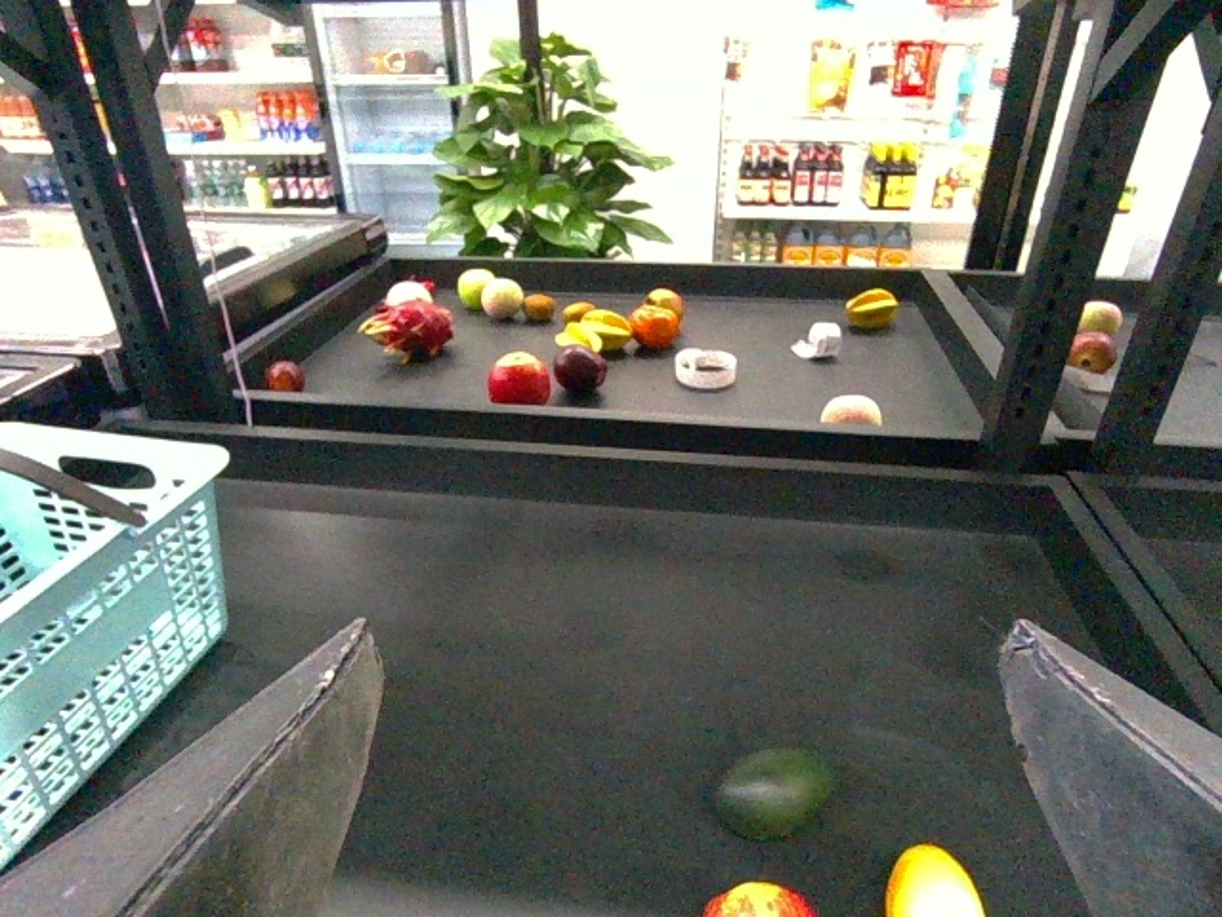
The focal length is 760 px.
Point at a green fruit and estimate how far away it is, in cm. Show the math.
Position in the image: (774, 791)
Endpoints: (734, 831), (812, 752)
Span in the image = √((812 - 734)² + (831 - 752)²) = 111 px
Real span ≈ 8.0 cm
Depth = focal length · real span / span in the image = 760 · 8.0 / 111 = 54.8 cm
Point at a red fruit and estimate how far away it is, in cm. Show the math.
Position in the image: (520, 381)
Endpoints: (487, 378), (548, 378)
Span in the image = 548 - 487 = 61 px
Real span ≈ 8.9 cm
Depth = focal length · real span / span in the image = 760 · 8.9 / 61 = 110.9 cm
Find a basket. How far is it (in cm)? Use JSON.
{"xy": [111, 606], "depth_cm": 53.8}
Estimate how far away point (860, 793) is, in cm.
57.7
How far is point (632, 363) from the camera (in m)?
1.274
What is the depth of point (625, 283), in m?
1.597
